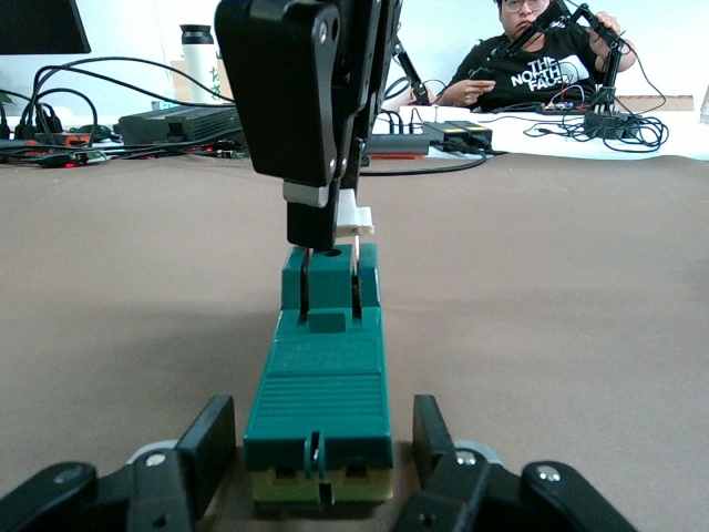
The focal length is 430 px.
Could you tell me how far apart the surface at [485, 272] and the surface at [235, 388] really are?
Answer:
Approximately 17.7 centimeters.
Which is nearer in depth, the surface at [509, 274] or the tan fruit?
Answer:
This image doesn't seem to have a tan fruit in it.
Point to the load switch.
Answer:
[322, 388]
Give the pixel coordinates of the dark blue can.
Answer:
I don't see any dark blue can in this image.
